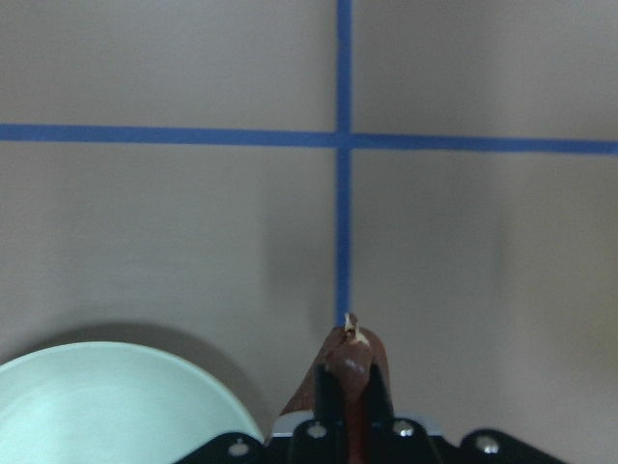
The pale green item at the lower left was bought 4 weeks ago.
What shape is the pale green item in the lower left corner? It looks round, with a smooth curved edge.
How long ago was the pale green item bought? 4 weeks ago
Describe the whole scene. The camera looks down on a plain grey surface crossed by two blue lines. A dark gripper at the bottom edge has a brown object between its jaws. Part of a pale green, rounded item that looks like a plate or bowl is in the lower left corner.
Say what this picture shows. A gripper holds a brown object above a grey surface marked with blue lines, with part of a pale green plate-like item at the lower left.
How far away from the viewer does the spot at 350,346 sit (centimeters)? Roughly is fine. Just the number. 16
